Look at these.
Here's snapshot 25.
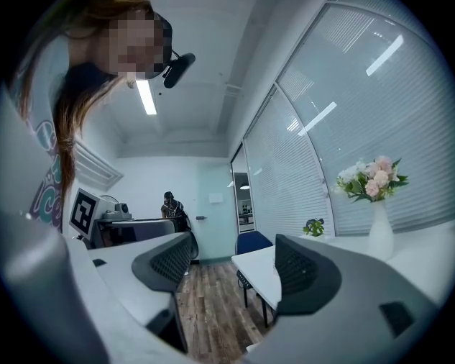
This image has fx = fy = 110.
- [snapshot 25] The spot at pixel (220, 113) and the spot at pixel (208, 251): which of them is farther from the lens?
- The spot at pixel (220, 113)
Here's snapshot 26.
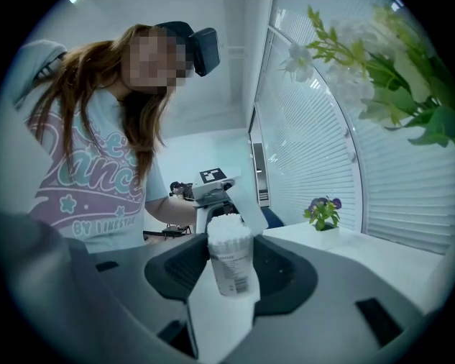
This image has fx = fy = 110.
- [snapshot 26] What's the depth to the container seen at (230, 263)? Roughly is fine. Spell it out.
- Nine centimetres
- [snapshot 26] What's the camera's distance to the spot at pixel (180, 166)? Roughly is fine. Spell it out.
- Two hundred forty-three centimetres
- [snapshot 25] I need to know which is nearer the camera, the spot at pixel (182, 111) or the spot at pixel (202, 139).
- The spot at pixel (182, 111)
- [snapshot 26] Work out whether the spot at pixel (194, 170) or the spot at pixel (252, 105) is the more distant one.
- The spot at pixel (194, 170)
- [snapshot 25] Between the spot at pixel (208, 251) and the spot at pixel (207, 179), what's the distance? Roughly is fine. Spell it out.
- One hundred fifty-four centimetres
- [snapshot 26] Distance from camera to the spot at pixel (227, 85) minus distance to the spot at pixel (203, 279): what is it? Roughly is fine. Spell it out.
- One hundred seventy-four centimetres
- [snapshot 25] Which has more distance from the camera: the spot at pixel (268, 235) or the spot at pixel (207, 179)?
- The spot at pixel (207, 179)
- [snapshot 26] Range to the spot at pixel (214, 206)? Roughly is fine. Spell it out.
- Eighteen centimetres
